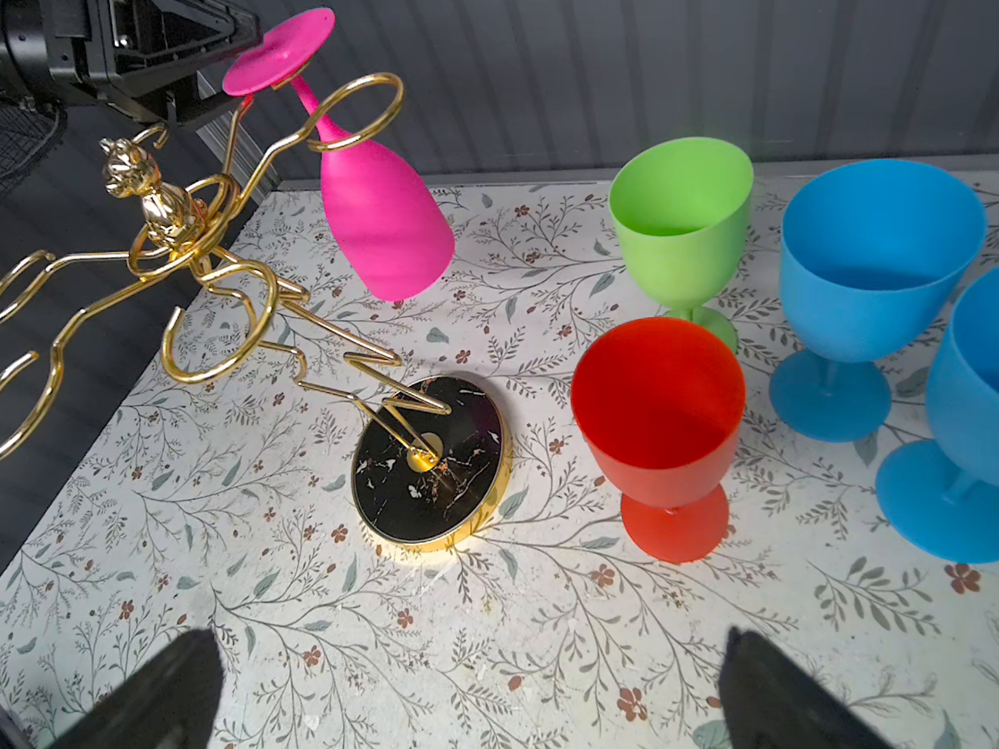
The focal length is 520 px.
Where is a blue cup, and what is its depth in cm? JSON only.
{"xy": [885, 224], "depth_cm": 29.0}
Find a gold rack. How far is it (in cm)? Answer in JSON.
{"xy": [178, 240], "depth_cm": 25.1}
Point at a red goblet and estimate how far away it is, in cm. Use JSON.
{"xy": [660, 378], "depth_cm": 30.1}
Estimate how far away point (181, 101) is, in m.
0.341
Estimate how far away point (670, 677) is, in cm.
33.4
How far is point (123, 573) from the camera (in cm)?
56.5
